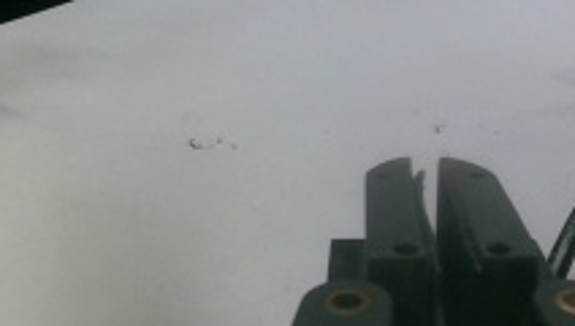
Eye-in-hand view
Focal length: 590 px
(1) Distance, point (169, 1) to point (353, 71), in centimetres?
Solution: 26.4 cm
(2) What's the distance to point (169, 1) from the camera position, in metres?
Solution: 0.565 m
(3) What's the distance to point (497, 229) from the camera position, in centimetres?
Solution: 8.0 cm
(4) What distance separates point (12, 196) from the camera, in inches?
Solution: 12.5 in
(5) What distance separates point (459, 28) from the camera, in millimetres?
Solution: 396 mm
